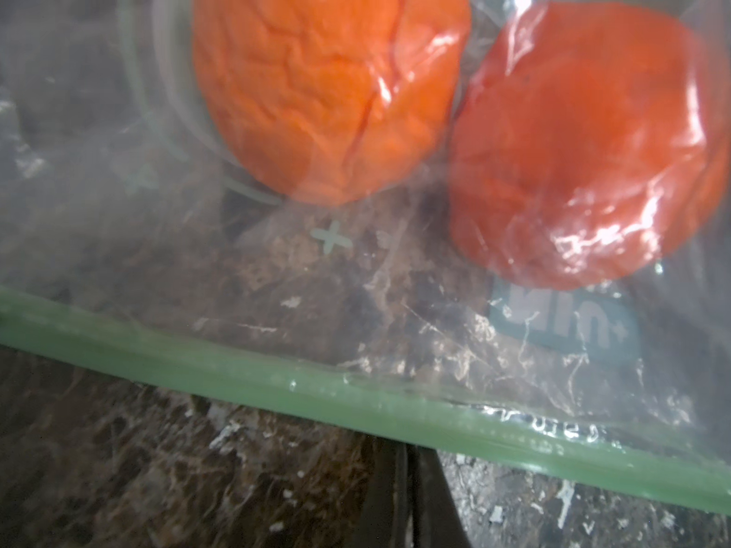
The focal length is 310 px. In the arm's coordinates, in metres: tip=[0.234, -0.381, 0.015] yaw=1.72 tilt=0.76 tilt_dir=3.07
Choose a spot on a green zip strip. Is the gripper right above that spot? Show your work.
Green zip strip: at (305, 389)
Where the gripper would land: (408, 453)
Gap right in the picture ~ -0.032 m
Gap up in the picture ~ 0.018 m
Picture right, in the arm's axes = (cos(yaw), sin(yaw)) = (cos(1.72), sin(1.72)) = (-0.149, 0.989)
Picture up, in the arm's axes = (-sin(yaw), cos(yaw)) = (-0.989, -0.149)
Move = gap right * picture right + gap up * picture up = -0.032 * (-0.149, 0.989) + 0.018 * (-0.989, -0.149) = (-0.013, -0.034) m
Goal = tip + move = (0.234, -0.381) + (-0.013, -0.034) = (0.221, -0.415) m
Distance to move = sqrt((-0.013)**2 + (-0.034)**2) = 0.036 m
Lined up (within 0.02 m)? 0.036 >= 0.02, so no
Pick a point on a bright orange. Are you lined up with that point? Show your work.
Bright orange: at (329, 80)
Where the gripper would land: (408, 453)
Gap right in the picture ~ -0.027 m
Gap up in the picture ~ 0.078 m
Picture right, in the arm's axes = (cos(yaw), sin(yaw)) = (cos(1.72), sin(1.72)) = (-0.149, 0.989)
Picture up, in the arm's axes = (-sin(yaw), cos(yaw)) = (-0.989, -0.149)
Move = gap right * picture right + gap up * picture up = -0.027 * (-0.149, 0.989) + 0.078 * (-0.989, -0.149) = (-0.073, -0.038) m
Goal = tip + move = (0.234, -0.381) + (-0.073, -0.038) = (0.161, -0.419) m
Distance to move = sqrt((-0.073)**2 + (-0.038)**2) = 0.082 m
Lined up (within 0.02 m)? 0.082 >= 0.02, so no
